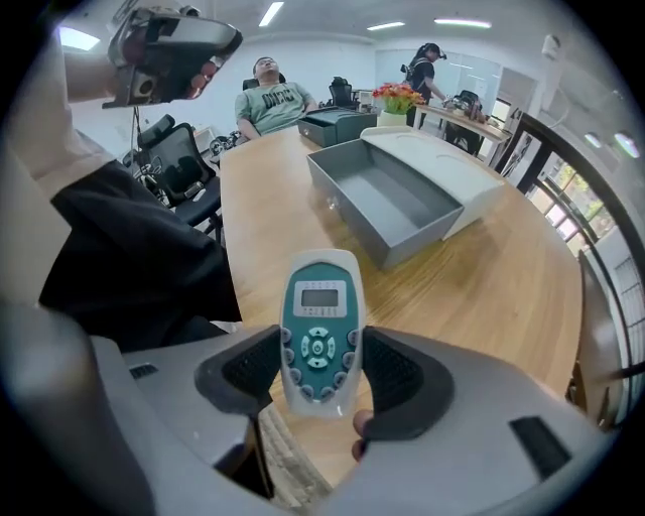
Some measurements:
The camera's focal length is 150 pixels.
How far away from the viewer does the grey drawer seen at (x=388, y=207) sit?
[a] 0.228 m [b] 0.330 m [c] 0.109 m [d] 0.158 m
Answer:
[a] 0.228 m
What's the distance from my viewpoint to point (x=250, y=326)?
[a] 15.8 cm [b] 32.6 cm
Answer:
[a] 15.8 cm
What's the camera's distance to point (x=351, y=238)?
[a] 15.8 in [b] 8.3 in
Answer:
[b] 8.3 in
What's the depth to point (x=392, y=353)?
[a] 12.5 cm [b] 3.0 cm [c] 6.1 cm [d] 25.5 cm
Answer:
[c] 6.1 cm
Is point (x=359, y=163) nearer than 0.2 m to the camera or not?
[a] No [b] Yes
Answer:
[a] No
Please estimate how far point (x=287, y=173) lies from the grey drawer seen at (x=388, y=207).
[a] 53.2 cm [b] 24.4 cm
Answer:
[b] 24.4 cm
